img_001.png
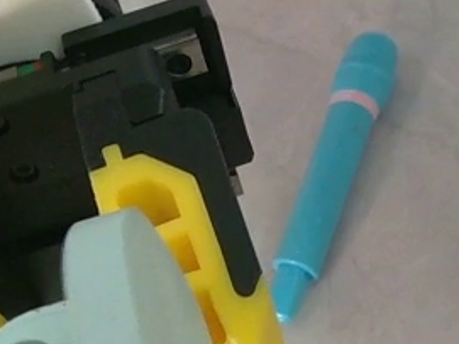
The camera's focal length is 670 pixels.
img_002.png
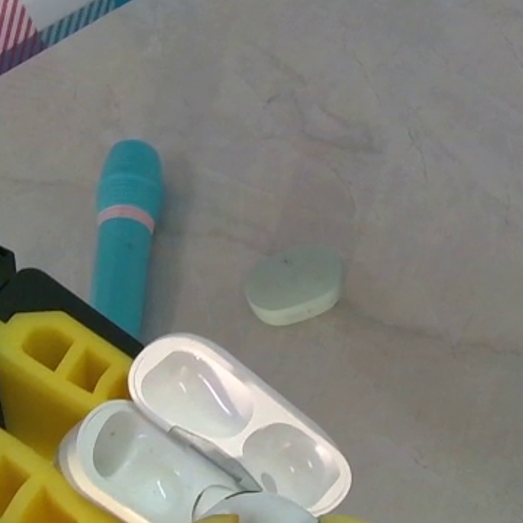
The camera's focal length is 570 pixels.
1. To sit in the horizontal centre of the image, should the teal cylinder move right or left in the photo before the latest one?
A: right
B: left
B: left
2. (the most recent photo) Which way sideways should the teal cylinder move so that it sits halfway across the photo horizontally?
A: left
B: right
B: right
